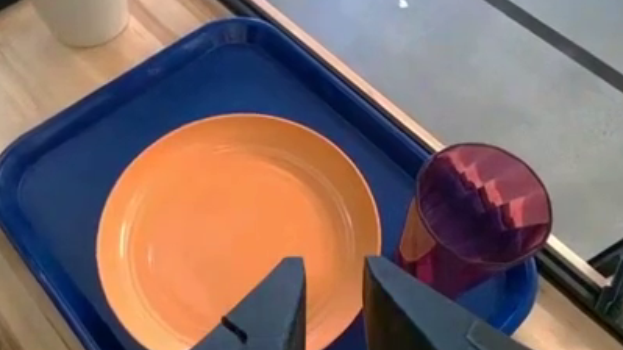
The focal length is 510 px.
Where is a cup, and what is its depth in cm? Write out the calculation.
Location: (477, 228)
Edges: (416, 186), (529, 255)
Apparent size = sqrt((529 - 416)**2 + (255 - 186)**2) = 132 px
True size ~ 8.3 cm
Distance = focal length * true size / apparent size = 510 * 8.3 / 132 = 32.1 cm
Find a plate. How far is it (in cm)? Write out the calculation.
Location: (241, 196)
Edges: (97, 239), (379, 233)
Apparent size = sqrt((379 - 97)**2 + (239 - 233)**2) = 282 px
True size ~ 24.9 cm
Distance = focal length * true size / apparent size = 510 * 24.9 / 282 = 45.0 cm
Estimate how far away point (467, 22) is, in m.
1.908
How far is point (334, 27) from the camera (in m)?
1.875
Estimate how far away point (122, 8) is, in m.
0.591
